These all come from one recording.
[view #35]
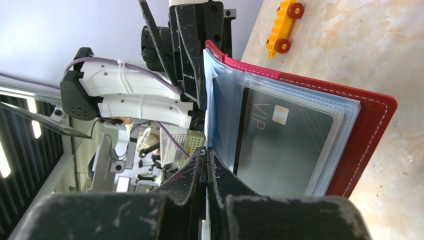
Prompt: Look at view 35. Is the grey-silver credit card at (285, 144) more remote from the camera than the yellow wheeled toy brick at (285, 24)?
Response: no

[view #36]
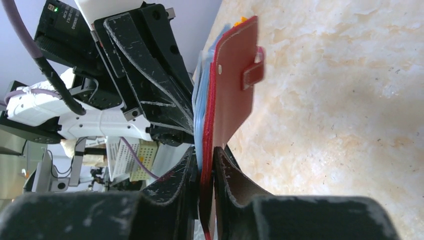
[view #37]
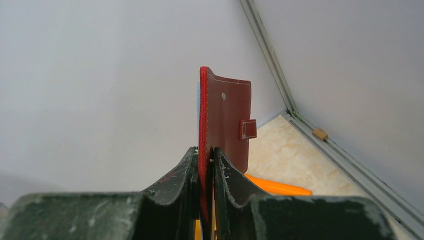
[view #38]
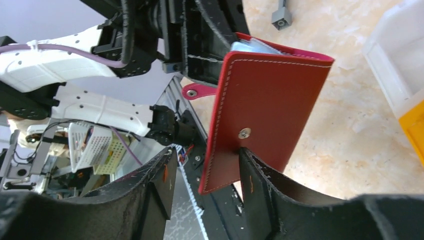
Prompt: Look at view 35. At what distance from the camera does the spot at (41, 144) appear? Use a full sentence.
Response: From the lens, the spot at (41, 144) is about 3697 millimetres away.

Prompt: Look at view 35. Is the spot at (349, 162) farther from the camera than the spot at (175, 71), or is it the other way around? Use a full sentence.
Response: Comparing the spot at (175, 71) and the spot at (349, 162), the more distant object is the spot at (175, 71).

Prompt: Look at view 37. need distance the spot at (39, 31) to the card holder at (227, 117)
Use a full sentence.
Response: The actual distance between the spot at (39, 31) and the card holder at (227, 117) is close to 711 millimetres.

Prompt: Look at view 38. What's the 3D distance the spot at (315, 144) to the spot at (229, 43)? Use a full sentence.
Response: The estimated distance from the spot at (229, 43) to the spot at (315, 144) is 272 millimetres.

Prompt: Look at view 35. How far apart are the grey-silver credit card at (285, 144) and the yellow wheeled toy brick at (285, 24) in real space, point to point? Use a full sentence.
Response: The estimated distance from the yellow wheeled toy brick at (285, 24) to the grey-silver credit card at (285, 144) is 358 millimetres.

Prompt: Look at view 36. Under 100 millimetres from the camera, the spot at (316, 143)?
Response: no

